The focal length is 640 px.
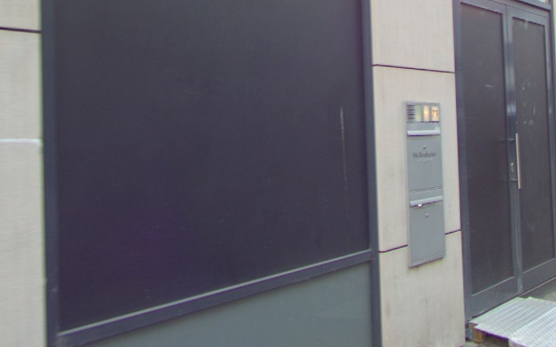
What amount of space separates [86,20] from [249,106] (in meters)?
0.87

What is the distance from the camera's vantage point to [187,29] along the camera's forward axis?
8.38 ft

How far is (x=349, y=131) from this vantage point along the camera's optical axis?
11.3 feet

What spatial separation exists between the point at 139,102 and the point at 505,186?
3.26 metres

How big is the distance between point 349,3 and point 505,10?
208 cm

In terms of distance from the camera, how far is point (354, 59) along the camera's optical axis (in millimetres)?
3446

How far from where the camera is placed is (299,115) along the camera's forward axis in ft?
10.2

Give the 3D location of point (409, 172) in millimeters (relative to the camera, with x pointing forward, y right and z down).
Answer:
(3809, 758, -14)

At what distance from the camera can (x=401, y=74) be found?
12.2 ft

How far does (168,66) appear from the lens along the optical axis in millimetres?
2495

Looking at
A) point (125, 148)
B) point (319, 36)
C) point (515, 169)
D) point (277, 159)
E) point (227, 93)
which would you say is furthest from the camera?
point (515, 169)

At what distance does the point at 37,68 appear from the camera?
6.68ft

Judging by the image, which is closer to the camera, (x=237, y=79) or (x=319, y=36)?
(x=237, y=79)

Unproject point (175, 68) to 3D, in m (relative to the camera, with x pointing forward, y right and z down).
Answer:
(2.51, -0.41, -0.40)

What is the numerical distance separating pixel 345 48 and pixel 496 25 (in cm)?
197

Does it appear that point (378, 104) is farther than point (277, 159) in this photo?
Yes

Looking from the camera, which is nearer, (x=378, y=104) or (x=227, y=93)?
(x=227, y=93)

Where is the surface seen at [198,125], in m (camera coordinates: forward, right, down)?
(2.60, -0.33, -0.19)

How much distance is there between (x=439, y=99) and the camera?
13.2ft

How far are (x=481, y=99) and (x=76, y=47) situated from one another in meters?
3.24

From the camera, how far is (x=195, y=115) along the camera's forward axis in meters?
2.62

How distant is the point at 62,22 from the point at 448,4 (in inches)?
112

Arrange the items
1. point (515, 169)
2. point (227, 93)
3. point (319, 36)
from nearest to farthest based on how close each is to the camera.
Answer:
1. point (227, 93)
2. point (319, 36)
3. point (515, 169)
